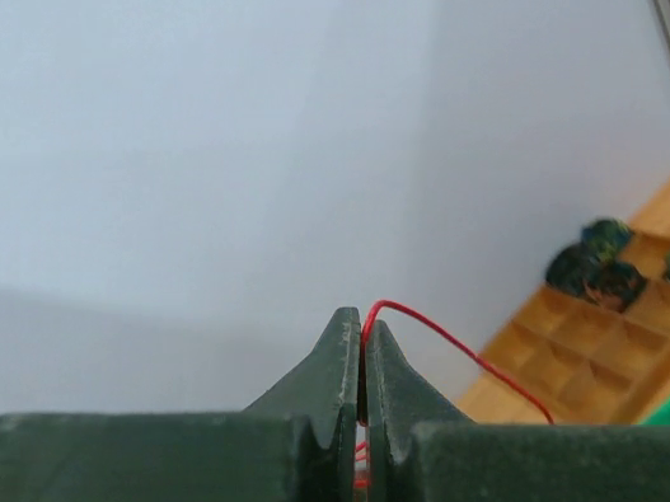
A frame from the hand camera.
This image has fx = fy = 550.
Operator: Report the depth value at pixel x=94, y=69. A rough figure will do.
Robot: 63 cm, roughly.
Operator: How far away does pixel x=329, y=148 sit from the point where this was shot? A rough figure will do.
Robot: The camera is 75 cm from pixel x=329, y=148.
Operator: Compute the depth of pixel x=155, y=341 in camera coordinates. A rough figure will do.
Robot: Somewhere near 73 cm.
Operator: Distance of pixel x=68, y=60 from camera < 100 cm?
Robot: yes
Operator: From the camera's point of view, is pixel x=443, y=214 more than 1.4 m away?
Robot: no
